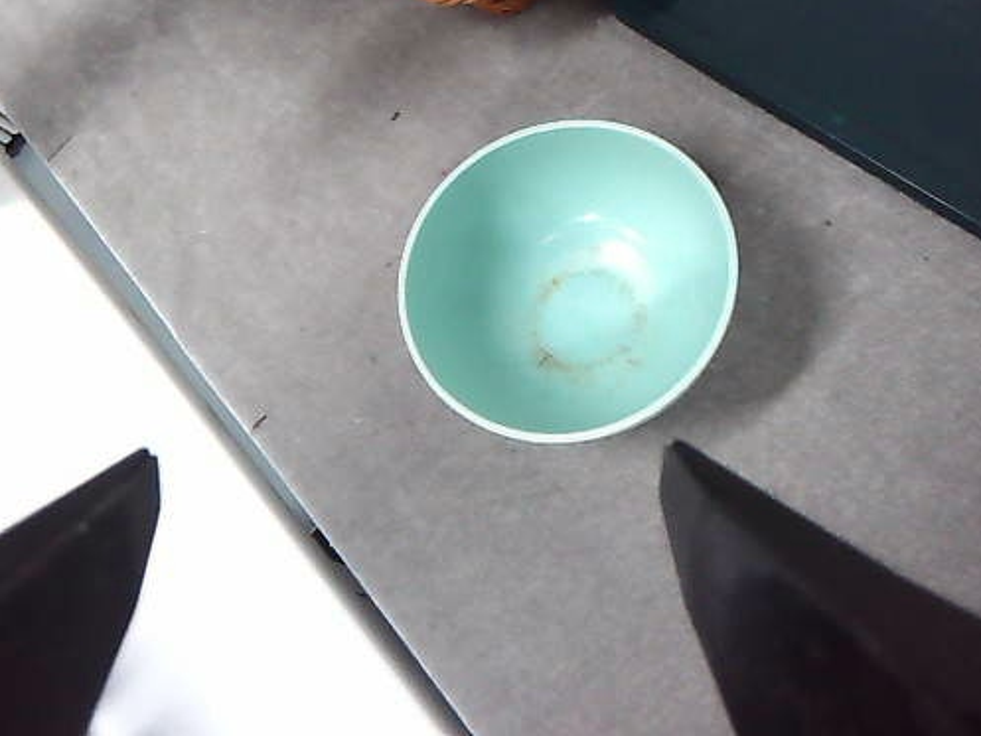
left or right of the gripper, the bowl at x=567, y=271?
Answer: right
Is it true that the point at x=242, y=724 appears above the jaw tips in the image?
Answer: no
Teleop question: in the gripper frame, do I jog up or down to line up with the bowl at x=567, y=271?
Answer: down
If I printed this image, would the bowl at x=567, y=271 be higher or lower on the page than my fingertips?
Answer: higher
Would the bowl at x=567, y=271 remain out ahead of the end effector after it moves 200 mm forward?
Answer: yes
